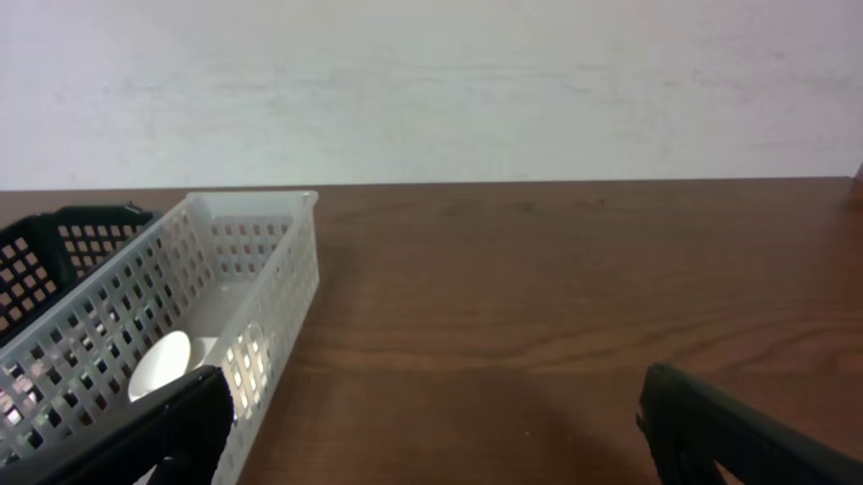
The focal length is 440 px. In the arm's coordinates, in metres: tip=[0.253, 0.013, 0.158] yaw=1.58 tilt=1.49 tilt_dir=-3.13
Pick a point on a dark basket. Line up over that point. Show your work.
Dark basket: pixel (58, 244)
Where the gripper would land: below the image
Gap right in the image ~ -0.322 m
Gap up in the image ~ 0.256 m
Image right, in the arm's axes = (cos(yaw), sin(yaw)) = (cos(1.58), sin(1.58)) = (-0.009, 1.000)
Image up, in the arm's axes = (-sin(yaw), cos(yaw)) = (-1.000, -0.009)
Move = gap right * image right + gap up * image up = -0.322 * (-0.009, 1.000) + 0.256 * (-1.000, -0.009) = (-0.253, -0.324) m
New position = tip + move = (0.253, 0.013) + (-0.253, -0.324) = (0.000, -0.311) m
Length of the move = sqrt((-0.253)**2 + (-0.324)**2) = 0.411 m
Lined up before the move (within 0.02 m)? 0.411 >= 0.02, so no
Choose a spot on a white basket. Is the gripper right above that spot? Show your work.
White basket: pixel (211, 276)
Where the gripper would land: below the image
Gap right in the image ~ -0.217 m
Gap up in the image ~ 0.284 m
Image right, in the arm's axes = (cos(yaw), sin(yaw)) = (cos(1.58), sin(1.58)) = (-0.009, 1.000)
Image up, in the arm's axes = (-sin(yaw), cos(yaw)) = (-1.000, -0.009)
Move = gap right * image right + gap up * image up = -0.217 * (-0.009, 1.000) + 0.284 * (-1.000, -0.009) = (-0.282, -0.220) m
New position = tip + move = (0.253, 0.013) + (-0.282, -0.220) = (-0.029, -0.207) m
Length of the move = sqrt((-0.282)**2 + (-0.220)**2) = 0.358 m
Lined up (within 0.02 m)? 0.358 >= 0.02, so no
